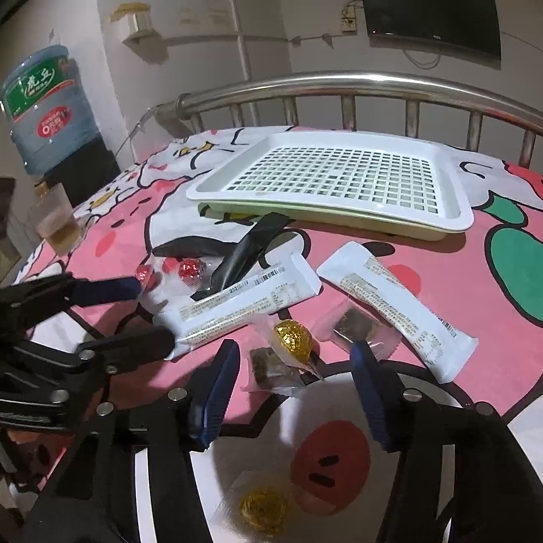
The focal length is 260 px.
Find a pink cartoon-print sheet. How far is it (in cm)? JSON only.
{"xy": [499, 298], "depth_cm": 16.5}
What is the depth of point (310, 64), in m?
1.136
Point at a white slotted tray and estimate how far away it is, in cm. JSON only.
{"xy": [394, 180], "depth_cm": 29.1}
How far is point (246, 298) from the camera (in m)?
0.191
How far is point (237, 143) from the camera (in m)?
0.519
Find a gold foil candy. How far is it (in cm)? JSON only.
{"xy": [295, 336], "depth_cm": 13.6}
